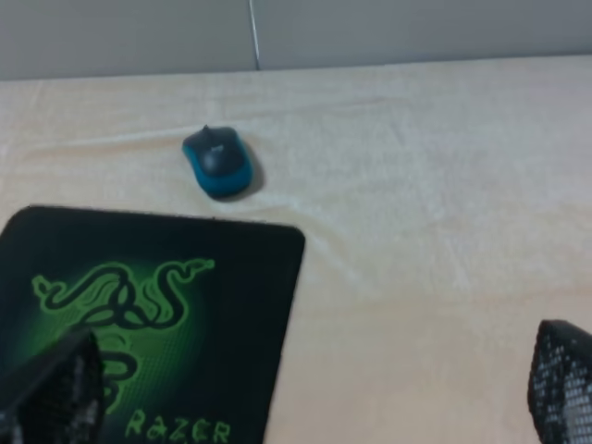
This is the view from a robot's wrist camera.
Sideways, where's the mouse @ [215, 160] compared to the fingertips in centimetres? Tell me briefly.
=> Should be 7.5 cm to the left.
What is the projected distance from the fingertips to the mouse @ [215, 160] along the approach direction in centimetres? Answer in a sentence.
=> It's 39.6 cm.
